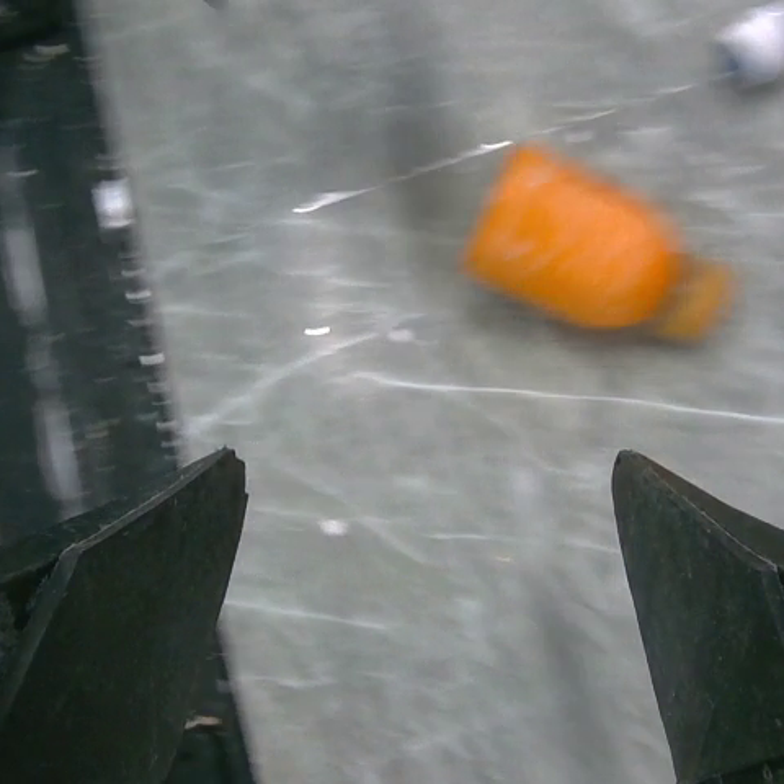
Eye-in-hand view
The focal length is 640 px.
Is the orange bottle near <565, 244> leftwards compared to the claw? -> No.
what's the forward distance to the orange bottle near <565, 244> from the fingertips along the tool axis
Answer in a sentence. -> Along the gripper's pointing direction, the orange bottle near <565, 244> lies ahead of the fingertips by 151 mm.
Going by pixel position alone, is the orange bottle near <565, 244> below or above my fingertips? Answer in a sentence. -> In the picture, the orange bottle near <565, 244> is above the fingertips.
